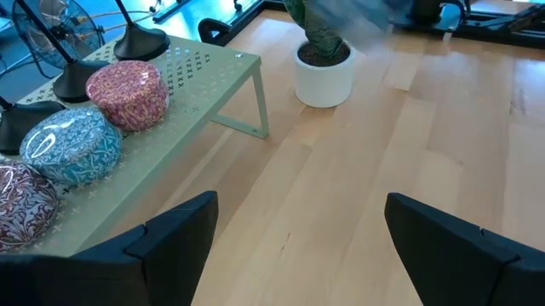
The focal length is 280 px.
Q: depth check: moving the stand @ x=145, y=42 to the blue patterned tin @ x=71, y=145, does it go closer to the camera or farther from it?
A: closer
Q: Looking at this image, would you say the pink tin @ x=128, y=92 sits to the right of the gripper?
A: No.
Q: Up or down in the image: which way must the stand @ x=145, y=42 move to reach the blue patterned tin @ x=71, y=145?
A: down
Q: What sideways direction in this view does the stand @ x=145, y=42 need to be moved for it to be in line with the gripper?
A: right
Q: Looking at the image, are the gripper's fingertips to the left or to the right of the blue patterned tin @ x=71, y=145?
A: right
